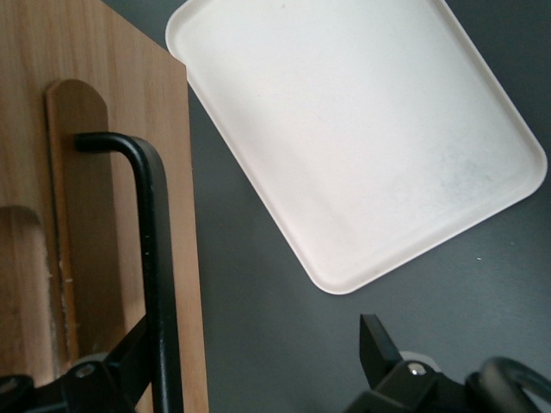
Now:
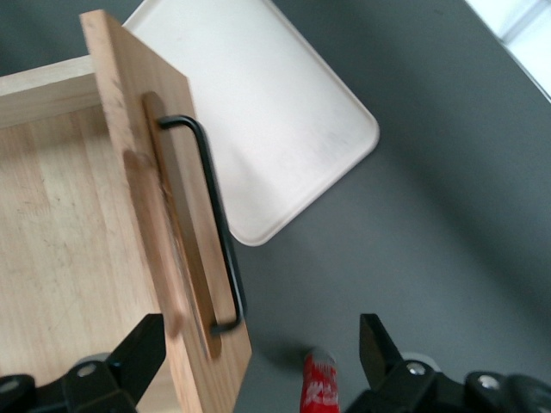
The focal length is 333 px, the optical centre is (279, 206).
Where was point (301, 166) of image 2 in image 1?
[419, 201]
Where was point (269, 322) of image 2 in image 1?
[333, 394]
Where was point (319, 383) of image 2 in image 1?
out of view
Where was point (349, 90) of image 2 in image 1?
[512, 108]
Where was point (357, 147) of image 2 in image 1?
[506, 188]
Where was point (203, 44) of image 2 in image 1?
[313, 17]
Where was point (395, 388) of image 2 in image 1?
on the gripper
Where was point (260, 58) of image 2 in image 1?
[389, 47]
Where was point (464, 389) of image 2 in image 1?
on the gripper
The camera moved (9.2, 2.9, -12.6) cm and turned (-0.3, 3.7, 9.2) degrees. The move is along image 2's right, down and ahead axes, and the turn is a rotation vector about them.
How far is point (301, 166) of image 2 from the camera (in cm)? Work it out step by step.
Match in image 1: (419, 201)
Lens distortion: small
Corrected for the turn = (419, 201) rotated by (0.3, -3.7, -9.2) degrees = (392, 179)
Disparity in x = 392 − 301 = 91 px
Pixels from centre = 392 − 279 = 113 px
Depth = (focal length × move right − pixels from centre × move ahead) / disparity = (333 × 9.2 − 113 × (-12.6)) / 91 = (3063.6 − (-1423.8)) / 91 = 4487.4 / 91 = 49.3 cm
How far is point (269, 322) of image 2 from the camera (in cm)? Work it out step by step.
Match in image 1: (333, 394)
Lens distortion: small
Corrected for the turn = (333, 394) rotated by (0.3, -3.7, -9.2) degrees = (340, 380)
Disparity in x = 340 − 269 = 71 px
Pixels from centre = 340 − 279 = 61 px
Depth = (focal length × move right − pixels from centre × move ahead) / disparity = (333 × 9.2 − 61 × (-12.6)) / 71 = (3063.6 − (-768.6)) / 71 = 3832.2 / 71 = 54.0 cm
